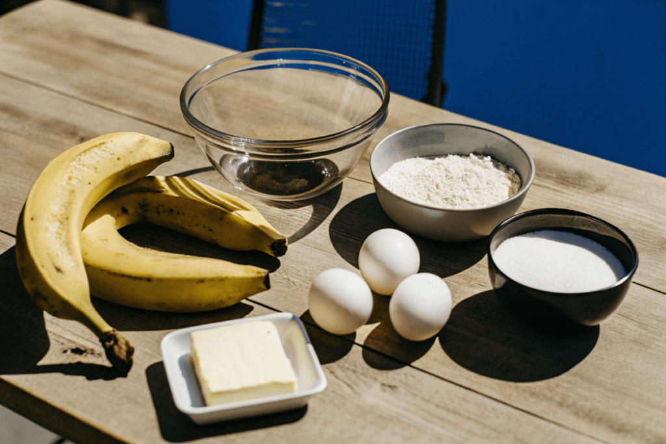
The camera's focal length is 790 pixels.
Does the camera see the black ceramic bowl at (562, 301) at a greater distance than the point at (257, 110)? Answer yes or no.
no
How far away from the viewer does the empty glass bowl at (284, 118) sit in m?
approx. 0.767 m
Estimate how far from the lens the butter block at (242, 362) is. Use m.
approx. 0.484 m
